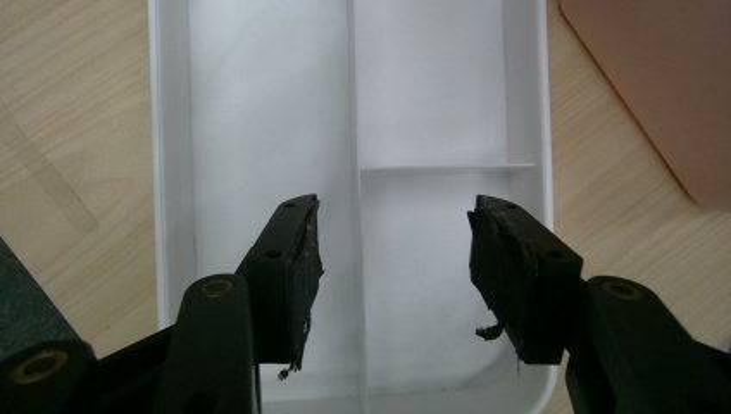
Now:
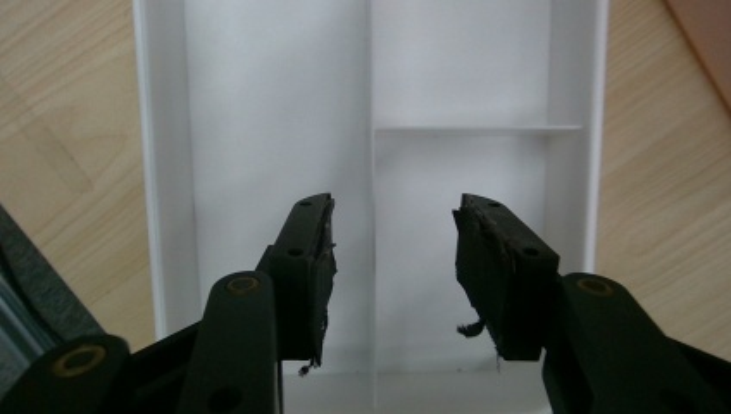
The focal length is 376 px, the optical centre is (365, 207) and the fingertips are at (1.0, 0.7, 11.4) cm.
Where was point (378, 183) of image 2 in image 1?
[364, 213]
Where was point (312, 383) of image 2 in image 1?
[303, 405]
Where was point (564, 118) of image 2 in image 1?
[521, 157]
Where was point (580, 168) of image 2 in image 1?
[537, 199]
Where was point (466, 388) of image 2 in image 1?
[452, 406]
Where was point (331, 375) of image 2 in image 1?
[323, 399]
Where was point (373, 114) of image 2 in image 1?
[358, 152]
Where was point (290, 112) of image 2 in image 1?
[283, 150]
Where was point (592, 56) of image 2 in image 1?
[538, 106]
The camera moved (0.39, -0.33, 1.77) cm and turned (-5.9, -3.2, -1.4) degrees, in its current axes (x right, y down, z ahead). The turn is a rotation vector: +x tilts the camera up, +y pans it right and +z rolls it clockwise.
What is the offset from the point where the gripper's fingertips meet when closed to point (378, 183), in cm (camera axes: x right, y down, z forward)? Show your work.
In image 1: (364, 213)
Lens distortion: small
Corrected for the turn = (364, 213) rotated by (5.9, 3.2, 1.4) degrees = (385, 174)
Shift in y = 174 - 183 = -9 px, too small to triangulate
Depth by eye: about 15.8 cm
Right of the camera = (x - centre x) * depth / focal length = (378 - 365) * 15.8 / 376 = 0.5 cm
Down from the camera = (y - centre y) * depth / focal length = (183 - 207) * 15.8 / 376 = -1.0 cm
From the fingertips = (right, down, depth) - fingertips = (0.5, -1.0, 15.8) - (1.0, 0.7, 11.4) = (-0.5, -1.7, 4.4) cm
Between the fingers? no
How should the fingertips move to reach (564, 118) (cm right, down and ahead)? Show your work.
In image 1: (521, 157)
Lens distortion: small
Corrected for the turn = (521, 157) rotated by (5.9, 3.2, 1.4) degrees = (551, 119)
Shift in x = 551 - 564 = -13 px
Pixels from centre = 551 - 365 = 186 px
Depth = (focal length * move right - pixels from centre * move ahead) / shift = (376 * 0.39 - 186 * 1.77) / (-13) = (146.64 - 329.22) / (-13) = -182.58 / (-13) = 14.0 cm
Right of the camera = (x - centre x) * depth / focal length = (564 - 365) * 14.0 / 376 = 7.4 cm
Down from the camera = (y - centre y) * depth / focal length = (118 - 207) * 14.0 / 376 = -3.3 cm
From the fingertips = (right, down, depth) - fingertips = (7.4, -3.3, 14.0) - (1.0, 0.7, 11.4) = (6.4, -4.0, 2.6) cm
Between the fingers? no
